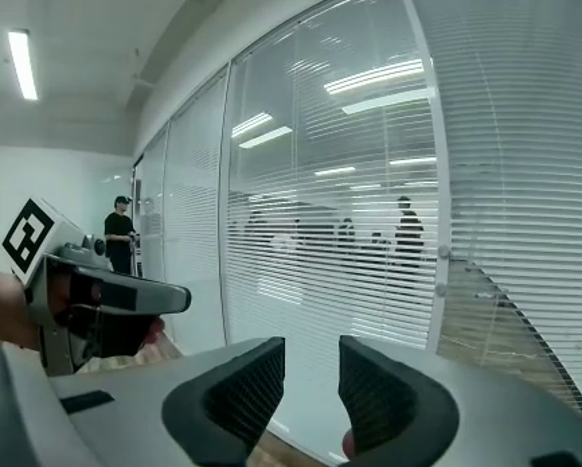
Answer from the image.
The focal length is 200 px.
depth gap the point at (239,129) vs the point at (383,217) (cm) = 51
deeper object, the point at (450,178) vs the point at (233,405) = point at (450,178)
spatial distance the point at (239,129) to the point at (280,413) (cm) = 170
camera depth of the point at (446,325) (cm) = 48
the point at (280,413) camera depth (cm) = 96
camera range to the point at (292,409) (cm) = 90
